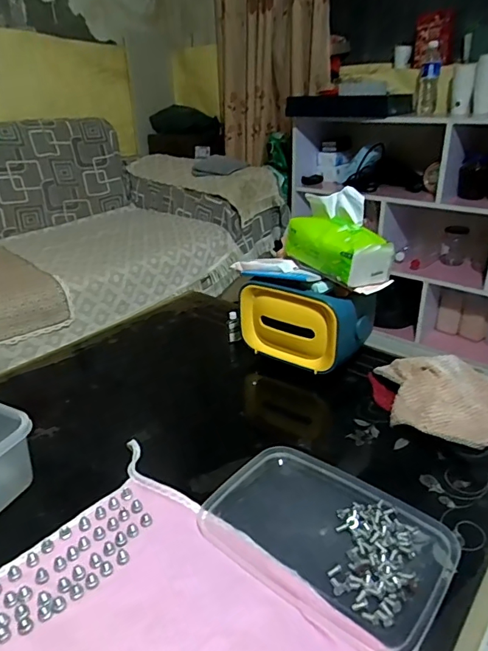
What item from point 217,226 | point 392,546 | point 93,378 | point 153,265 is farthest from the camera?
point 217,226

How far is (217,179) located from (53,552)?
1.648 m

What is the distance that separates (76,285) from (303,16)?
174.7 cm

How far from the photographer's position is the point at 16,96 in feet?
6.893

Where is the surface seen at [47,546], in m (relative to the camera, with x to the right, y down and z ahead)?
(-0.201, 0.226, 0.476)

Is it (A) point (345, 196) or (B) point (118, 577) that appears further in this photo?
(A) point (345, 196)

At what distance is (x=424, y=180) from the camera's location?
7.231 ft

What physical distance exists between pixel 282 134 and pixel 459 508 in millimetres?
2248

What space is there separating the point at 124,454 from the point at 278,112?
2249 mm

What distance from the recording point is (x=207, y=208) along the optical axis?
6.364 ft

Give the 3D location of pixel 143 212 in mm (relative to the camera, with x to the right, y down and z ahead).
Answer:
(-483, -547, 2249)

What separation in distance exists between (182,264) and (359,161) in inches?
43.05

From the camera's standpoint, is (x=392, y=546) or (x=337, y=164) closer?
(x=392, y=546)

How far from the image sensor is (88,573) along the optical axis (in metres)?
0.448

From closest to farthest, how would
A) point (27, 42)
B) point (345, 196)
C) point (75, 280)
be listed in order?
point (345, 196) < point (75, 280) < point (27, 42)

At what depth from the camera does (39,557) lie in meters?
0.467

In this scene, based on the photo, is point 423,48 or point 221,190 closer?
point 221,190

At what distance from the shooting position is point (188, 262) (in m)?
1.686

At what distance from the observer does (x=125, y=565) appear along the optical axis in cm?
45.8

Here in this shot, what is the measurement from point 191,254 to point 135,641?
1.423 meters

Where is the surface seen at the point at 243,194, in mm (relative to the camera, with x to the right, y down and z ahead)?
(-1, -529, 1890)

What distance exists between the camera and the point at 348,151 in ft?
7.369

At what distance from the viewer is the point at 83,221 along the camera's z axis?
2.062 meters
